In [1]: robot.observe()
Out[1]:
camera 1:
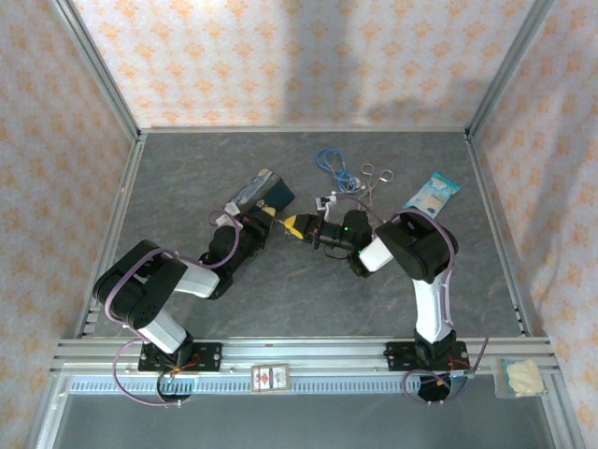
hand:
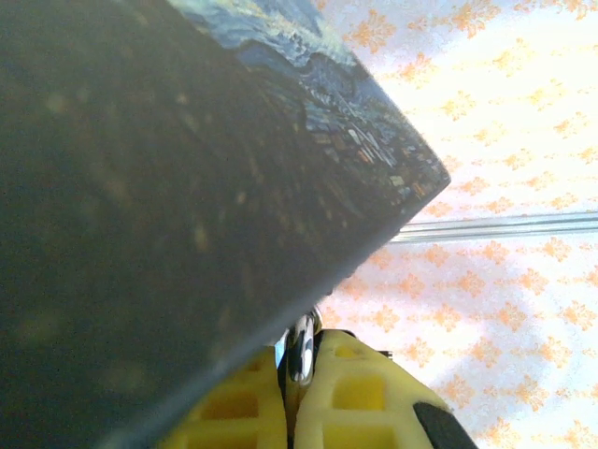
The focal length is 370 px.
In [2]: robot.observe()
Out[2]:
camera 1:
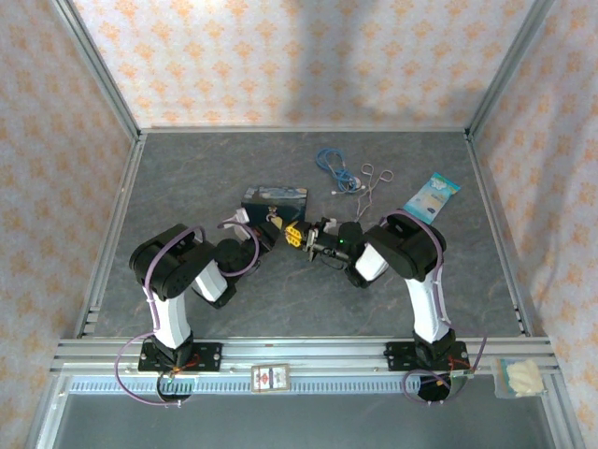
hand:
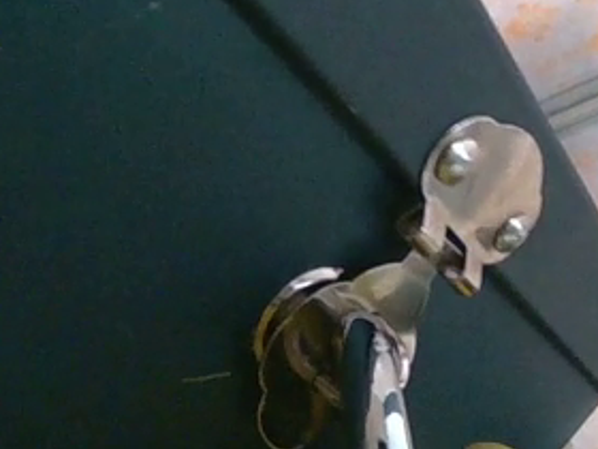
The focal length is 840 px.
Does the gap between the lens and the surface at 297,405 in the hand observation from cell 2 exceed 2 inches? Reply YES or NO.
YES

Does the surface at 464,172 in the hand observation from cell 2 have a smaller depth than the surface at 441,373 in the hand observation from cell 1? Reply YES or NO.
YES

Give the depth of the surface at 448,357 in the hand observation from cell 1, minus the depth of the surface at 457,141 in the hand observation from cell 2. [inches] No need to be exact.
24

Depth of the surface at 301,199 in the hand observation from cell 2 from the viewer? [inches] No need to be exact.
3

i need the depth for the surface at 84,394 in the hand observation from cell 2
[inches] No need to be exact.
3

